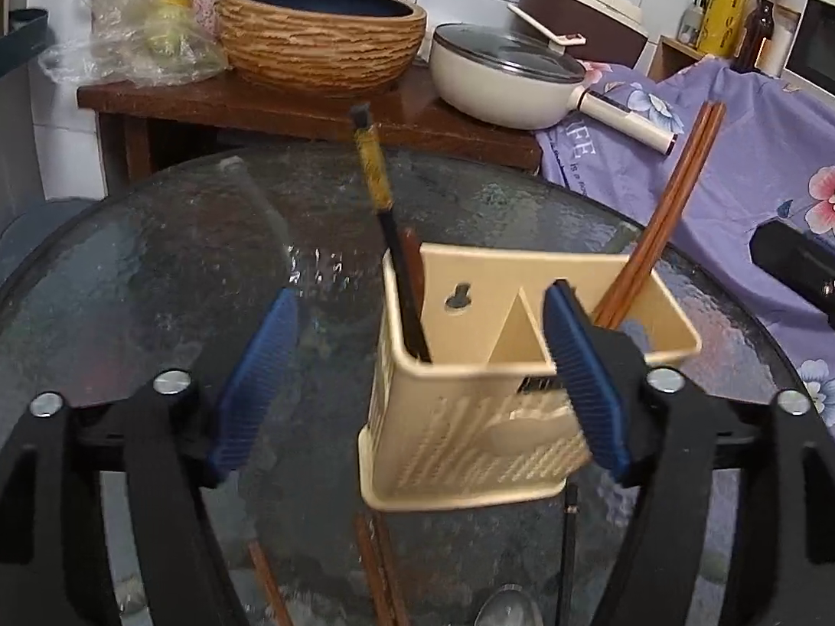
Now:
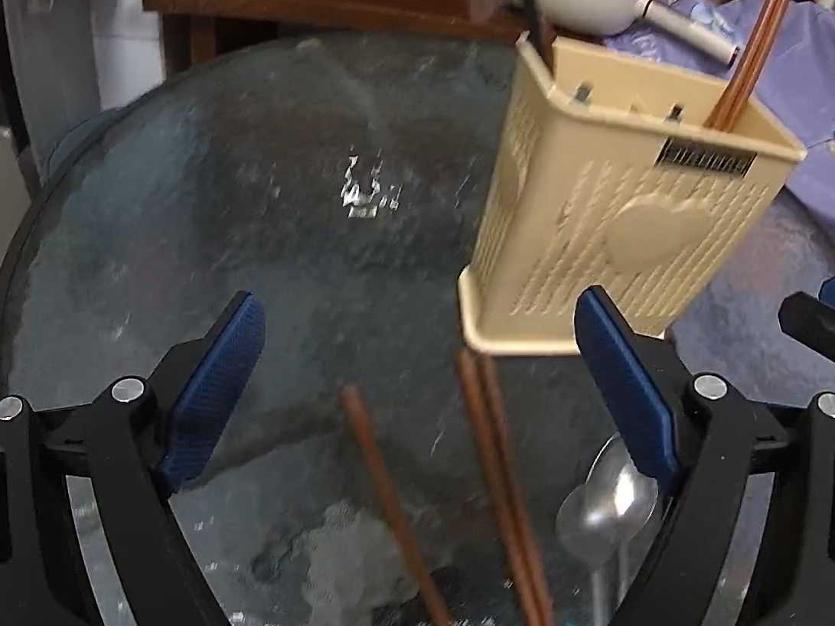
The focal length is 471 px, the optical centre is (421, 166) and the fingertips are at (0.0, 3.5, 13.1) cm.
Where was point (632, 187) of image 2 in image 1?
[495, 407]
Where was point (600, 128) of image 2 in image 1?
[448, 381]
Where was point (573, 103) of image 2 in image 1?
[416, 365]
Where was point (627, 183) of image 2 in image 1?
[489, 405]
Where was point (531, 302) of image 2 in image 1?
[416, 477]
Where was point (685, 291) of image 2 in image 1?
[569, 463]
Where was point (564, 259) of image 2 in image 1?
[438, 454]
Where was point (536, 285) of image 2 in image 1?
[418, 466]
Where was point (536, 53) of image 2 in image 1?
[399, 275]
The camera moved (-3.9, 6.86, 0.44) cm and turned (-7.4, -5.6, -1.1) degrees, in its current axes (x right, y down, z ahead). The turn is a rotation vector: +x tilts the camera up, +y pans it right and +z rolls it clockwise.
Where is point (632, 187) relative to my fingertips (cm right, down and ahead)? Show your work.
Same point in image 1: (495, 407)
Lens distortion: too large to triangulate
Depth by eye: about 17.4 cm
Right of the camera: about 8.4 cm
Down from the camera: about 0.8 cm
Offset = (right, down, depth) - fingertips = (8.4, 0.8, 17.4) - (0.0, 3.5, 13.1) = (8.4, -2.7, 4.3) cm
Would the fingertips close on that exact spot? no
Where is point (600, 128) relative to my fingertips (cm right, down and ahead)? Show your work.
Same point in image 1: (448, 381)
Lens distortion: too large to triangulate
Depth by eye: about 15.7 cm
Right of the camera: about 6.3 cm
Down from the camera: about -1.3 cm
Offset = (right, down, depth) - fingertips = (6.3, -1.3, 15.7) - (0.0, 3.5, 13.1) = (6.3, -4.8, 2.6) cm
Would the fingertips close on that exact spot? no
